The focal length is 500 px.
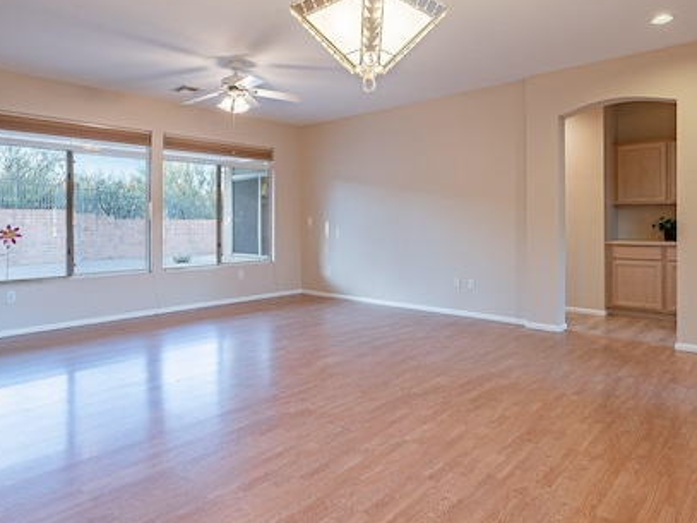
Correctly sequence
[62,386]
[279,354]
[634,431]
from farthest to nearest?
[279,354], [62,386], [634,431]

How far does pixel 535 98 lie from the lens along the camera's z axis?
5400 millimetres

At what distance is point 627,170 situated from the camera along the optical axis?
658 cm

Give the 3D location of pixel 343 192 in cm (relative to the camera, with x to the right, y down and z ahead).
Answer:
(-8, -108, 771)

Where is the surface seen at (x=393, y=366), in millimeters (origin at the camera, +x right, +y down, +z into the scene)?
(376, 867, 4311)

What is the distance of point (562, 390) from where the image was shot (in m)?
3.72

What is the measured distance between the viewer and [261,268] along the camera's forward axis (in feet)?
25.8

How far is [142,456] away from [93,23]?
328cm

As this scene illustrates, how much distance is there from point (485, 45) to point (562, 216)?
2099 mm

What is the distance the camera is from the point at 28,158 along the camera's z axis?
5.52m

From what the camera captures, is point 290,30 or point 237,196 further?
point 237,196

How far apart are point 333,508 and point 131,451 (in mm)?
1228

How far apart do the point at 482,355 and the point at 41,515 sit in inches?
137

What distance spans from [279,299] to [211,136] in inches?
104

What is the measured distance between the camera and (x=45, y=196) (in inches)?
224

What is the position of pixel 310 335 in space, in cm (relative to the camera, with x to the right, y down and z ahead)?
(-40, 77, 542)

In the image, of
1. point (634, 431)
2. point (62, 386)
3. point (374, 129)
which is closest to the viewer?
point (634, 431)

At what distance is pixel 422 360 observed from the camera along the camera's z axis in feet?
14.6

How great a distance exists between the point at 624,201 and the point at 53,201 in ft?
23.5

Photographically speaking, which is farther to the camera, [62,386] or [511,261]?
[511,261]

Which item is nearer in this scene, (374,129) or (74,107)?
(74,107)

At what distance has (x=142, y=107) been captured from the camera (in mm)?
6235

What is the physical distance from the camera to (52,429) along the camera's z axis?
307cm
